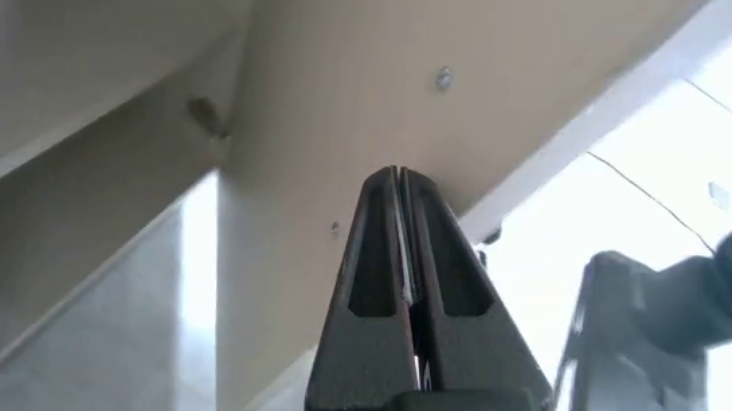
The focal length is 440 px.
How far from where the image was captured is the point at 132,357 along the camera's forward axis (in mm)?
699

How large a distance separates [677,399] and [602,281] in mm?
119

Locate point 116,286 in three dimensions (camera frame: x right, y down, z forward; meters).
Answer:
(-0.421, 0.137, 0.734)

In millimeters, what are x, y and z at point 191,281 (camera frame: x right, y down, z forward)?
(-317, 138, 795)

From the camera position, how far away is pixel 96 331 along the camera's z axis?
69.3 centimetres

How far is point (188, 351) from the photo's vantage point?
2.447ft

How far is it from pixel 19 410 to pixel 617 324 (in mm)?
774

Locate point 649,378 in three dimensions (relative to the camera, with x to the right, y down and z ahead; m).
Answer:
(0.262, 0.160, 0.399)

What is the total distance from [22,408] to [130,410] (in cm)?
13.8

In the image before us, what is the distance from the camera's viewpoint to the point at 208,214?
33.95 inches

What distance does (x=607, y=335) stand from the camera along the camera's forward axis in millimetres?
422

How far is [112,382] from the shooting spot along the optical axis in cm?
67.2

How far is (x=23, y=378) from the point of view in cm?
62.7

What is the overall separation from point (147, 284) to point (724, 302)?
0.790 meters

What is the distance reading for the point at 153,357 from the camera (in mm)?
713

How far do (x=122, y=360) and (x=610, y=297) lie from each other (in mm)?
698

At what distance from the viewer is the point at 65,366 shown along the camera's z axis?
0.654 metres
